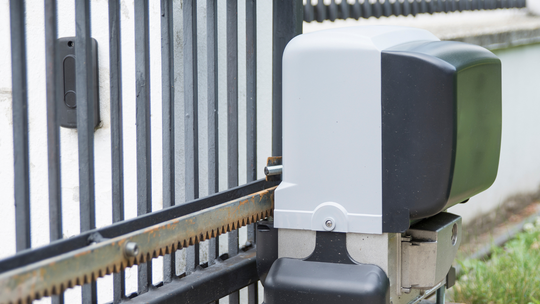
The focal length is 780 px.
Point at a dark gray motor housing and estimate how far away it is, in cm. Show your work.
Position in the image: (437, 127)
Opposite edges: (403, 231), (454, 41)
Size in pixels = √((454 − 403)² + (231 − 41)²) = 197 px
True size ≈ 20.7 cm
Distance from the camera = focal length × true size ÷ size in pixels = 780 × 20.7 ÷ 197 = 82.0 cm
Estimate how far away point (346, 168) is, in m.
0.852
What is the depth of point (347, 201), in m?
0.854
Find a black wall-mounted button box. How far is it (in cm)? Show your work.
Position in the image: (71, 83)
Opposite edges: (73, 37), (74, 127)
Size in pixels = √((74 − 73)² + (127 − 37)²) = 90 px
True size ≈ 11.9 cm
Distance from the camera = focal length × true size ÷ size in pixels = 780 × 11.9 ÷ 90 = 103.1 cm
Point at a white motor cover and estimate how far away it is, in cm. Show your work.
Position in the image: (335, 127)
Opposite edges: (320, 230), (348, 27)
Size in pixels = √((348 − 320)² + (230 − 27)²) = 205 px
True size ≈ 22.3 cm
Distance from the camera = focal length × true size ÷ size in pixels = 780 × 22.3 ÷ 205 = 84.8 cm
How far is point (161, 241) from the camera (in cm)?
77.8
